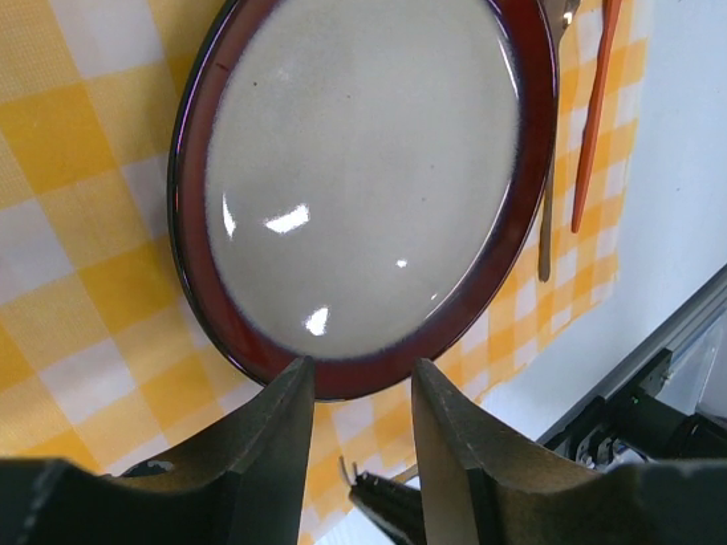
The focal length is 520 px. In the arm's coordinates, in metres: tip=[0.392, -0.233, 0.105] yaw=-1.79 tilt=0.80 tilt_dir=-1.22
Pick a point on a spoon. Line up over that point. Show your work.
Spoon: at (563, 13)
Where the gripper would land: (235, 283)
Gap right in the image: about 0.188 m
Gap up in the image: about 0.093 m
Image right, in the arm's axes = (cos(yaw), sin(yaw)) = (cos(-1.79), sin(-1.79)) = (-0.217, -0.976)
Image up, in the arm's axes = (-sin(yaw), cos(yaw)) = (0.976, -0.217)
Move = gap right * image right + gap up * image up = 0.188 * (-0.217, -0.976) + 0.093 * (0.976, -0.217) = (0.050, -0.204) m
Target = tip + move = (0.392, -0.233) + (0.050, -0.204) = (0.442, -0.437) m
Length of the move = sqrt(0.050^2 + (-0.204)^2) = 0.210 m
Lined up already (within 0.02 m)? 0.210 >= 0.02, so no
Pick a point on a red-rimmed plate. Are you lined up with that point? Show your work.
Red-rimmed plate: at (365, 139)
Where the gripper would land: (235, 283)
Gap right in the image: about 0.063 m
Gap up in the image: about 0.046 m
Image right, in the arm's axes = (cos(yaw), sin(yaw)) = (cos(-1.79), sin(-1.79)) = (-0.217, -0.976)
Image up, in the arm's axes = (-sin(yaw), cos(yaw)) = (0.976, -0.217)
Move = gap right * image right + gap up * image up = 0.063 * (-0.217, -0.976) + 0.046 * (0.976, -0.217) = (0.031, -0.071) m
Target = tip + move = (0.392, -0.233) + (0.031, -0.071) = (0.423, -0.304) m
Length of the move = sqrt(0.031^2 + (-0.071)^2) = 0.077 m
Lined up (within 0.02 m)? 0.077 >= 0.02, so no
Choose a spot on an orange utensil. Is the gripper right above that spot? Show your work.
Orange utensil: at (594, 106)
Where the gripper would land: (235, 283)
Gap right in the image: about 0.247 m
Gap up in the image: about 0.045 m
Image right, in the arm's axes = (cos(yaw), sin(yaw)) = (cos(-1.79), sin(-1.79)) = (-0.217, -0.976)
Image up, in the arm's axes = (-sin(yaw), cos(yaw)) = (0.976, -0.217)
Move = gap right * image right + gap up * image up = 0.247 * (-0.217, -0.976) + 0.045 * (0.976, -0.217) = (-0.010, -0.251) m
Target = tip + move = (0.392, -0.233) + (-0.010, -0.251) = (0.382, -0.484) m
Length of the move = sqrt((-0.010)^2 + (-0.251)^2) = 0.251 m
Lined up (within 0.02 m)? 0.251 >= 0.02, so no
